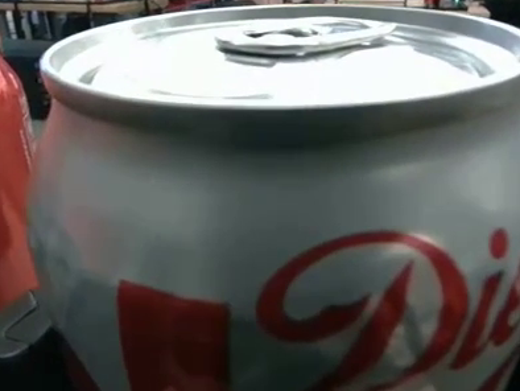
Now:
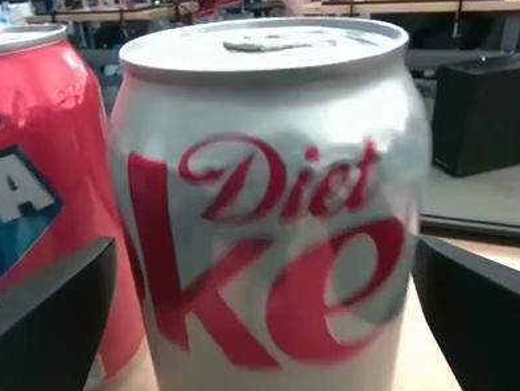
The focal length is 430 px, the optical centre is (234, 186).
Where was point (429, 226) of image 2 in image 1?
hidden
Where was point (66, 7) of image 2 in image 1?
out of view
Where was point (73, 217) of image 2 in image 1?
out of view
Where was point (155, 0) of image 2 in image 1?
out of view
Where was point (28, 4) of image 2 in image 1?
out of view
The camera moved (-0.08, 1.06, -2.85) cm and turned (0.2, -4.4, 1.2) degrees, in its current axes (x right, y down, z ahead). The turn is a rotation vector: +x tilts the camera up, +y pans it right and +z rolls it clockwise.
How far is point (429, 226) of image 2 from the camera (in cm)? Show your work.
In image 1: hidden, so can't triangulate
Estimated depth: about 47.4 cm
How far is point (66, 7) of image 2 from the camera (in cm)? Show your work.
In image 1: out of view, so can't triangulate
Estimated depth: about 344.9 cm
